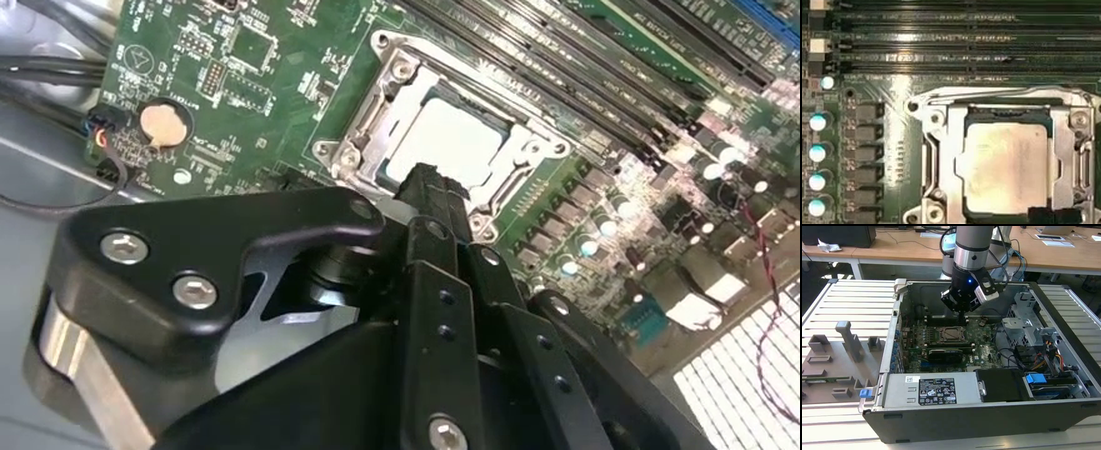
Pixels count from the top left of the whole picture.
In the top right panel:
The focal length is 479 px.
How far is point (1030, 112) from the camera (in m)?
0.231
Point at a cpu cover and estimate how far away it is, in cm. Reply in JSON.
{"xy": [943, 169], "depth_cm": 22.9}
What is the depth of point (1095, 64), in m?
0.233
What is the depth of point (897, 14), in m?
0.236
